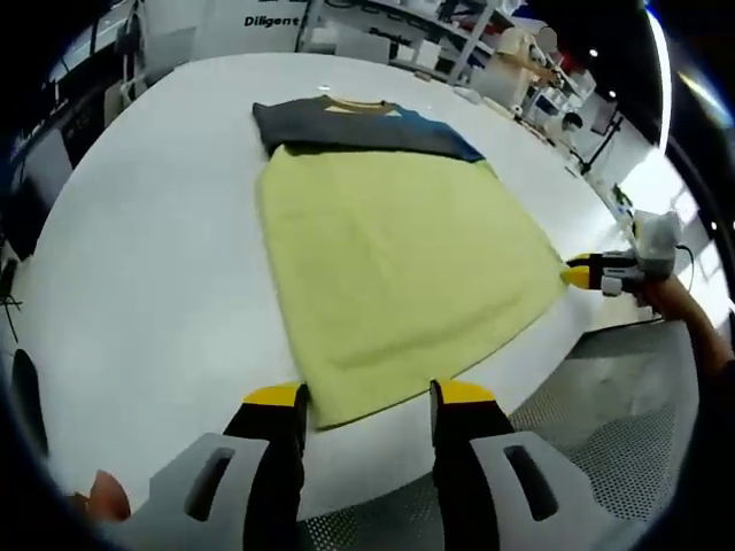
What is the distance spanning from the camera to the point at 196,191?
16.6cm

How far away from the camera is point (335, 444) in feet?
0.358

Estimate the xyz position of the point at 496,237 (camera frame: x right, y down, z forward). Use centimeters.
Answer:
(14.1, -4.4, 25.0)

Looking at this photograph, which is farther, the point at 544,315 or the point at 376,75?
the point at 376,75

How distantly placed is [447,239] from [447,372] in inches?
4.80

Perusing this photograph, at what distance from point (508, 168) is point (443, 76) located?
7.458ft

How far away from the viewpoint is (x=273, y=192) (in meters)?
0.186

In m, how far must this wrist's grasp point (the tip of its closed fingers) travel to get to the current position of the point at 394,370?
0.024

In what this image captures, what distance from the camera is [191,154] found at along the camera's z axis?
187mm

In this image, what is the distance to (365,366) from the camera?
138 millimetres

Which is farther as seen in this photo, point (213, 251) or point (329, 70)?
point (329, 70)

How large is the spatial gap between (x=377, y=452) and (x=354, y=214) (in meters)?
0.175

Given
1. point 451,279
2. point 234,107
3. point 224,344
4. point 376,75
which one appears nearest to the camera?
point 224,344

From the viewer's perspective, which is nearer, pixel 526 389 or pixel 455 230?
pixel 526 389

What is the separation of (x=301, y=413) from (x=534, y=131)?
1825 mm

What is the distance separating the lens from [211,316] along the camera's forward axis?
124 millimetres

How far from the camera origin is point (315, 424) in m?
0.113

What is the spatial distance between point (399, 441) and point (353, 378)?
0.048m

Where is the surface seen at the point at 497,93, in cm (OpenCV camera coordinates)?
(81.6, -118.6, 109.9)

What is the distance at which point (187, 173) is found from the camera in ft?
0.567

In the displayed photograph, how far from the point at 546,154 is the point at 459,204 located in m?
1.023

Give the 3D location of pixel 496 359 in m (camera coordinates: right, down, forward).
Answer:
(0.098, 0.067, 0.167)

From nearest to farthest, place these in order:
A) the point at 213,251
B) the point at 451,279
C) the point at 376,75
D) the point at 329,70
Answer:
the point at 213,251 < the point at 451,279 < the point at 329,70 < the point at 376,75

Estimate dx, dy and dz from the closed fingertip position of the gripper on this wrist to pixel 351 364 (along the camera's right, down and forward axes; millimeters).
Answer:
(-10, 2, 12)

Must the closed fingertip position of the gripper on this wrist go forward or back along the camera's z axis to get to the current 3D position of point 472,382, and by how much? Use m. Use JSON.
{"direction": "forward", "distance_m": 0.027}

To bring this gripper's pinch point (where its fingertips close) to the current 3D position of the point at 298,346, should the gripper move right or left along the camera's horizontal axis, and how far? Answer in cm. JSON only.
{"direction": "left", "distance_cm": 4.1}

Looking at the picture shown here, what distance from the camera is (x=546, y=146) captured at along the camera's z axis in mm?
1027
